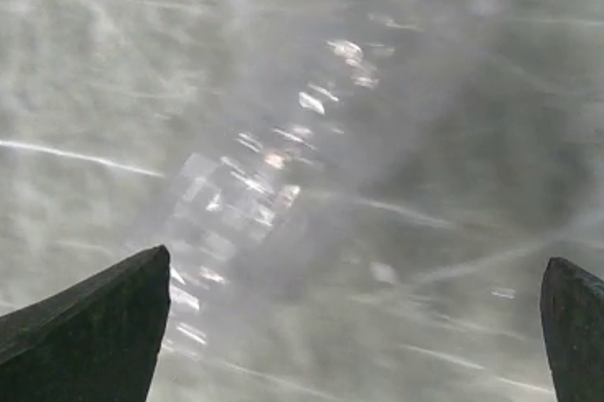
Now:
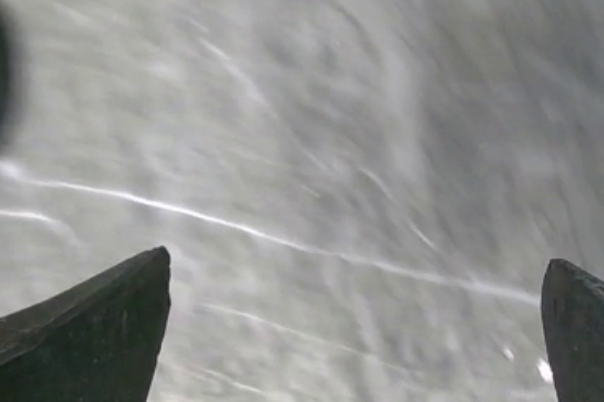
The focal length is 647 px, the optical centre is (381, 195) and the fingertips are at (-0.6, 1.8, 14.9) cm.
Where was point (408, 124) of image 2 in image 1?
[255, 43]
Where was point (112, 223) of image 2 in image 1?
out of view
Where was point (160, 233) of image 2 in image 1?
[15, 173]
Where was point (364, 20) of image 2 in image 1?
out of view
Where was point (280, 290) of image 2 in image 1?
[132, 219]
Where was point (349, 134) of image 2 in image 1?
[198, 56]
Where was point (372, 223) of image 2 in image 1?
[220, 142]
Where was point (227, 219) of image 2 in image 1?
[80, 152]
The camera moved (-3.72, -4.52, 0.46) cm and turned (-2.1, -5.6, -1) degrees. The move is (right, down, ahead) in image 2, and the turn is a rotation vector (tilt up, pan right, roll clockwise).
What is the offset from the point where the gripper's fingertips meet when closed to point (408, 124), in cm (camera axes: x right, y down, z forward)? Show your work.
Same point in image 1: (255, 43)
Lens distortion: small
Without the rotation = (255, 43) rotated by (2.1, 5.6, 1) degrees = (322, 18)
Shift in y = 18 − 124 = -106 px
Pixels from centre = 18 − 195 = -177 px
Depth = (focal length × move down − pixels from centre × move ahead) / shift = (647 × (-4.52) − (-177) × 0.46) / (-106) = (-2924.44 − (-81.42)) / (-106) = -2843.02 / (-106) = 26.8 cm
Right of the camera = (x − centre x) × depth / focal length = (408 − 381) × 26.8 / 647 = 1.1 cm
Down from the camera = (y − centre y) × depth / focal length = (124 − 195) × 26.8 / 647 = -2.9 cm
Offset = (right, down, depth) − fingertips = (1.1, -2.9, 26.8) − (-0.6, 1.8, 14.9) = (1.7, -4.7, 11.9) cm
If I closed now, would that point be between the fingertips? no
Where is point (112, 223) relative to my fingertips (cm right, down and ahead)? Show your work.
Same point in image 1: out of view, so can't triangulate
Depth by eye ≈ 34.7 cm
Right of the camera = (x − centre x) × depth / focal length = (112 − 381) × 34.7 / 647 = -14.4 cm
Down from the camera = (y − centre y) × depth / focal length = (223 − 195) × 34.7 / 647 = 1.5 cm
Offset = (right, down, depth) − fingertips = (-14.4, 1.5, 34.7) − (-0.6, 1.8, 14.9) = (-13.8, -0.3, 19.8) cm
If I closed now, would that point be between the fingertips? no
